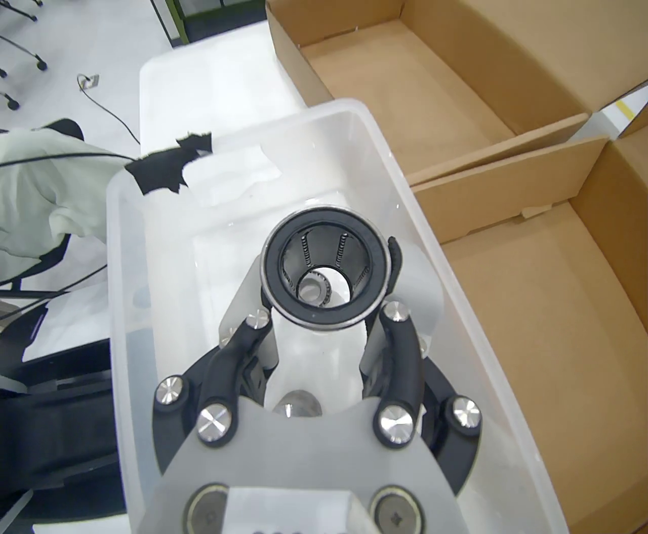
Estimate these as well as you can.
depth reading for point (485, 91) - 274 mm.
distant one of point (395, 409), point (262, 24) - Point (262, 24).
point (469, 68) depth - 281 mm.
